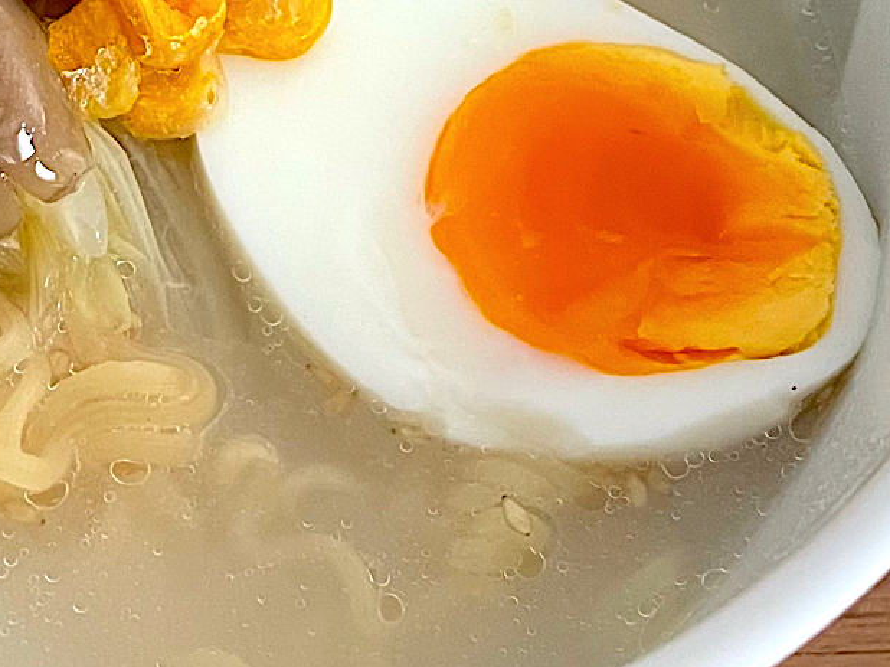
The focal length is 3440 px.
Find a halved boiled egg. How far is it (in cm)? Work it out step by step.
Pixel: (539, 213)
Edges: (222, 104), (861, 329)
Apparent span = √((861 − 222)² + (329 − 104)²) = 677 px
Real span ≈ 5.4 cm
Depth = focal length × real span / apparent span = 3440 × 5.4 / 677 = 27.4 cm
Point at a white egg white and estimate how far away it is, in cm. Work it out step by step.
Pixel: (380, 248)
Edges: (232, 61), (765, 431)
Apparent span = √((765 − 232)² + (431 − 61)²) = 649 px
Real span ≈ 5.2 cm
Depth = focal length × real span / apparent span = 3440 × 5.2 / 649 = 27.6 cm
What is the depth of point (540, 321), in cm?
26.8
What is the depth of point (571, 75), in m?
0.28
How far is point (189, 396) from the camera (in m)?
0.27
